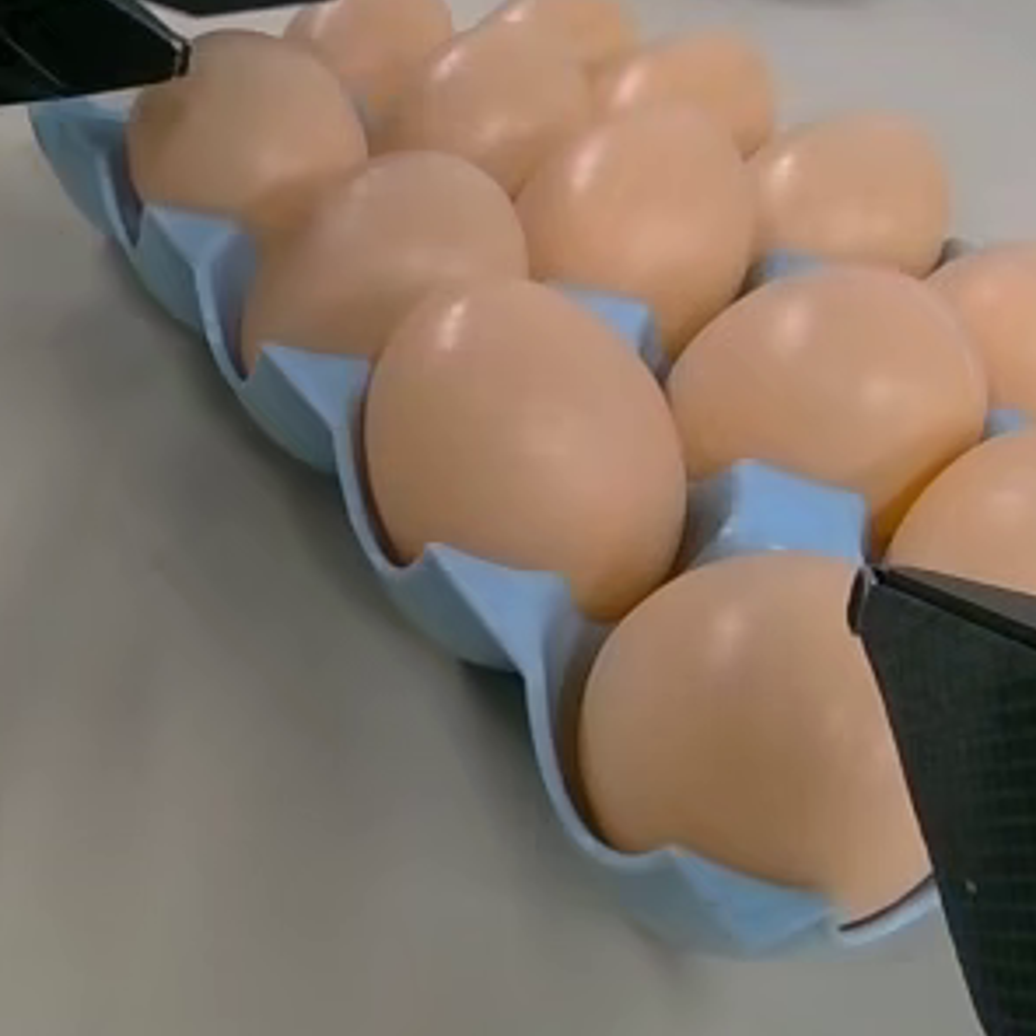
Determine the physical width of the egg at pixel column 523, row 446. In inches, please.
1.8 in
